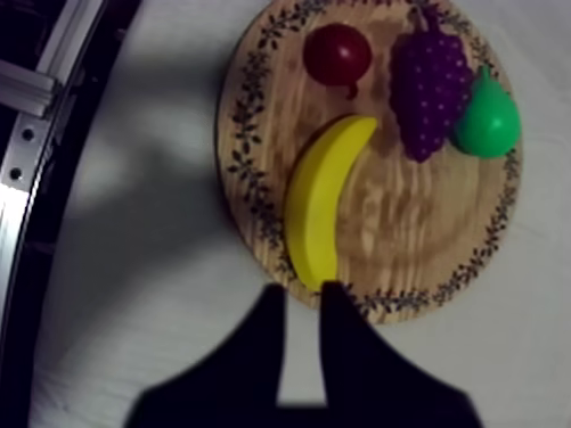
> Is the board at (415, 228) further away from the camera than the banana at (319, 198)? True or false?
True
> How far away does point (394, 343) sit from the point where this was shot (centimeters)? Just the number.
37.9
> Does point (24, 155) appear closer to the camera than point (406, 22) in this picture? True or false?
True
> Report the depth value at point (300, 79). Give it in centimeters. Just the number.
32.4
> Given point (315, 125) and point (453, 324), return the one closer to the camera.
point (315, 125)
